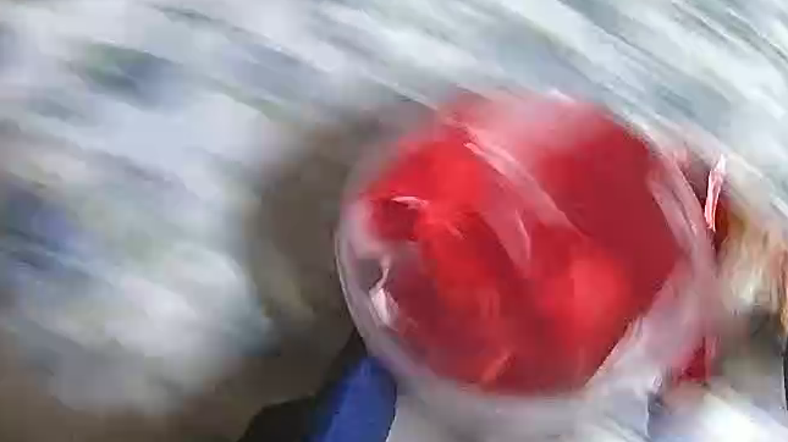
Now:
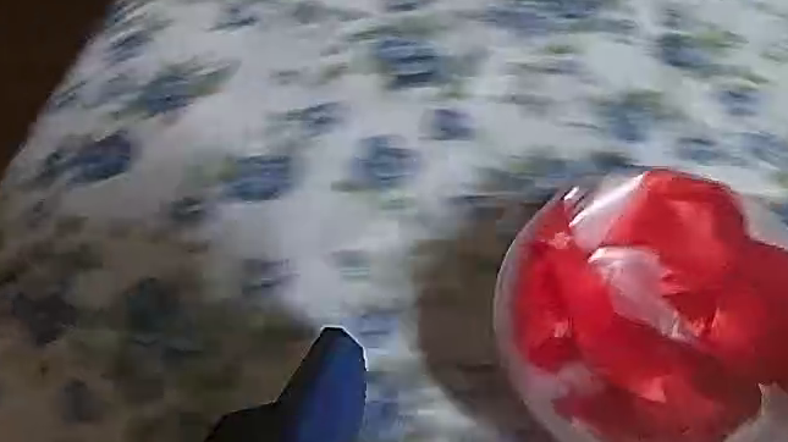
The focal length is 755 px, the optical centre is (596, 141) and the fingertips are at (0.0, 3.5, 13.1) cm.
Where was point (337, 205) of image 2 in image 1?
[212, 107]
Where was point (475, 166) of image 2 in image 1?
[360, 80]
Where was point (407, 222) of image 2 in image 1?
[287, 133]
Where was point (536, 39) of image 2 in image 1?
out of view
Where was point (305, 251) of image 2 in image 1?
[173, 153]
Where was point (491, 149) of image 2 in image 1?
[377, 64]
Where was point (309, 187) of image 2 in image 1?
[184, 85]
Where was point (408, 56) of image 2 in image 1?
out of view
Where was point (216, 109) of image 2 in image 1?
out of view
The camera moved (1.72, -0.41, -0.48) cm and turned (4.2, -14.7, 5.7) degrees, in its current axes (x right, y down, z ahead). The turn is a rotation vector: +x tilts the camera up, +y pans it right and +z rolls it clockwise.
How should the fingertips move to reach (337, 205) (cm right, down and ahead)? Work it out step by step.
Match in image 1: (212, 107)
Lens distortion: too large to triangulate
Depth ≈ 15.7 cm
Right of the camera ≈ -5.6 cm
Down from the camera ≈ 1.4 cm
Offset = (right, down, depth) - fingertips = (-5.6, 1.4, 15.7) - (0.0, 3.5, 13.1) = (-5.6, -2.1, 2.6) cm
Between the fingers? no
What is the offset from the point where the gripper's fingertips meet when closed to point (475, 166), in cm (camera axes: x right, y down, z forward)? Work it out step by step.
Match in image 1: (360, 80)
Lens distortion: too large to triangulate
Depth ≈ 16.9 cm
Right of the camera = (x - centre x) × depth / focal length = (475 - 596) × 16.9 / 755 = -2.7 cm
Down from the camera = (y - centre y) × depth / focal length = (166 - 141) × 16.9 / 755 = 0.6 cm
Offset = (right, down, depth) - fingertips = (-2.7, 0.6, 16.9) - (0.0, 3.5, 13.1) = (-2.7, -2.9, 3.8) cm
Between the fingers? no
